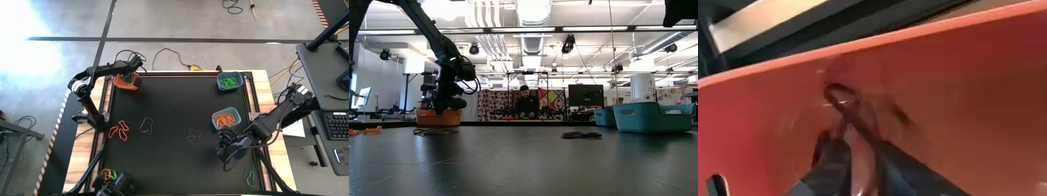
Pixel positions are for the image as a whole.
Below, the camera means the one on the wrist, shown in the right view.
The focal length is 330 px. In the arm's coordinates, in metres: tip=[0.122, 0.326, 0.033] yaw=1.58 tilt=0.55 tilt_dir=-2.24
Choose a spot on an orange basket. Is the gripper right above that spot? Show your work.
Orange basket: at (991, 85)
Going straight down, the gripper lands at: (887, 143)
Gap right in the image ~ 0.039 m
Gap up in the image ~ 0.023 m
Image right, in the arm's axes = (cos(yaw), sin(yaw)) = (cos(1.58), sin(1.58)) = (-0.009, 1.000)
Image up, in the arm's axes = (-sin(yaw), cos(yaw)) = (-1.000, -0.009)
Move = gap right * image right + gap up * image up = 0.039 * (-0.009, 1.000) + 0.023 * (-1.000, -0.009) = (-0.023, 0.039) m
Target = tip + move = (0.122, 0.326) + (-0.023, 0.039) = (0.099, 0.365) m
Distance to move = sqrt((-0.023)**2 + 0.039**2) = 0.045 m
Lined up (within 0.02 m)? 0.045 >= 0.02, so no
